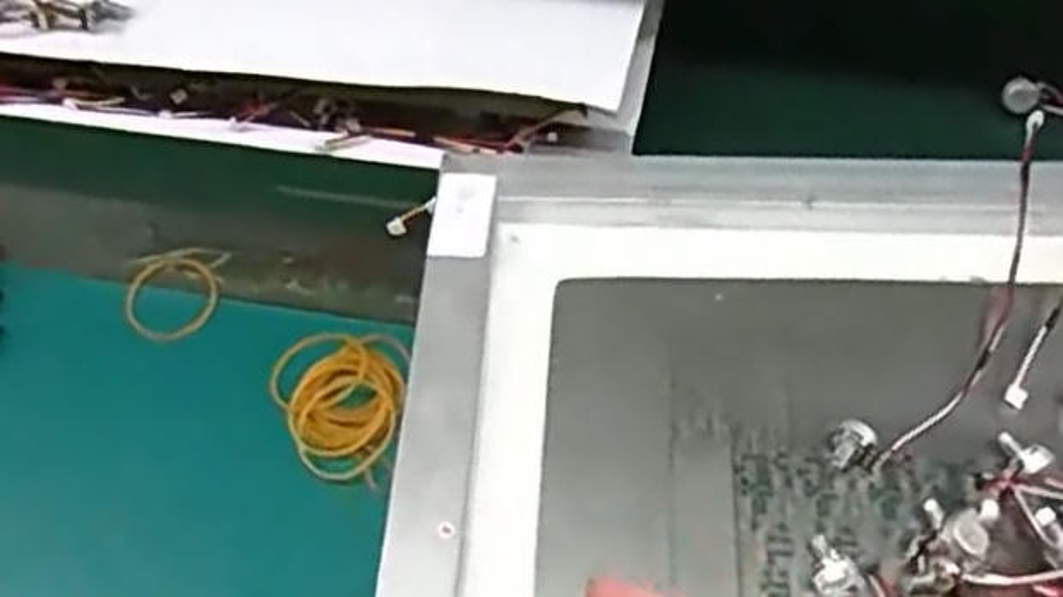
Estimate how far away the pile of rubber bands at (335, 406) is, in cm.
47.0
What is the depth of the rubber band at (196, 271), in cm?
51.2
